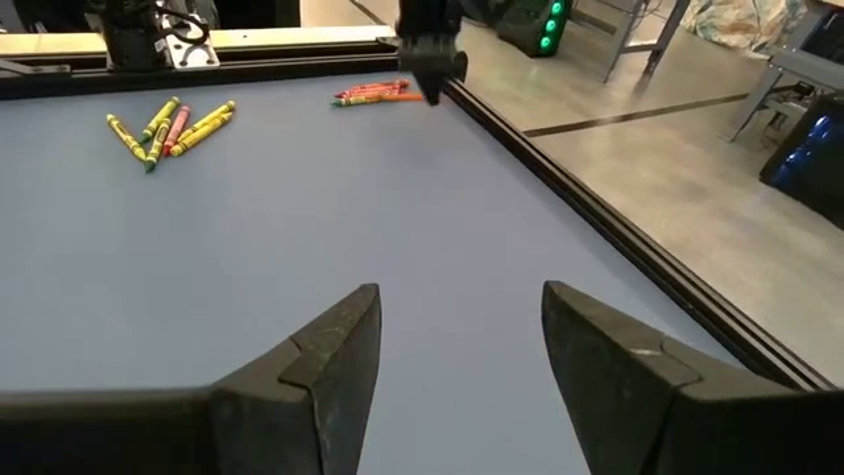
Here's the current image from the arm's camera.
1. From the wrist camera view, how far is the yellow crayon near <186, 144> from the fingertips?
16.2 inches
